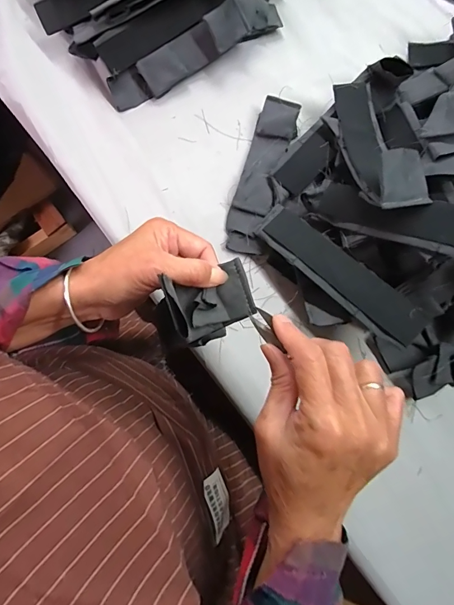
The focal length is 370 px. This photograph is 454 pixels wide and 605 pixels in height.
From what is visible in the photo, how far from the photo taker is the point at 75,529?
213 mm

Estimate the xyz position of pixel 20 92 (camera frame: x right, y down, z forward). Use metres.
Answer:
(-0.270, -0.278, 0.445)

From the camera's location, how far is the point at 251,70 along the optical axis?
0.46 m

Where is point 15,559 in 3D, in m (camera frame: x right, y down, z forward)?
(-0.098, 0.116, 0.187)

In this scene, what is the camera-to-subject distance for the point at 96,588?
0.21 meters

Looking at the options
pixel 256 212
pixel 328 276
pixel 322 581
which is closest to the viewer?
pixel 322 581

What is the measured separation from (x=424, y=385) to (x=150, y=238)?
0.33m

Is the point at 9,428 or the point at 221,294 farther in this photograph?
the point at 221,294

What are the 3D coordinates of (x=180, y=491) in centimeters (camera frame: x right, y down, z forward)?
(-4.1, 16.0, 35.0)

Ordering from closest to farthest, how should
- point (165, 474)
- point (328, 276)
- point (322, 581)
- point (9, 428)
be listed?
1. point (9, 428)
2. point (322, 581)
3. point (165, 474)
4. point (328, 276)

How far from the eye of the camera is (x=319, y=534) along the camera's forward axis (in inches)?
9.80

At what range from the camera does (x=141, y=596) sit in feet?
0.71

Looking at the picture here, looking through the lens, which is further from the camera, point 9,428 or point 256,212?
point 256,212

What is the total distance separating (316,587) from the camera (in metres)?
0.25

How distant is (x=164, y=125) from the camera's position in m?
0.45

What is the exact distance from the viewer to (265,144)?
440 mm

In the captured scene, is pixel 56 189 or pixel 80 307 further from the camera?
pixel 56 189

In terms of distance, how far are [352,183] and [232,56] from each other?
9.89 inches

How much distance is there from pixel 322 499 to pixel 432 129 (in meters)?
0.34

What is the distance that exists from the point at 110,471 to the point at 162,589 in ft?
0.22

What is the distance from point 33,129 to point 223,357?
1.232 feet

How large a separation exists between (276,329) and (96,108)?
385 mm

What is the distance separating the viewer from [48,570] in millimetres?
196
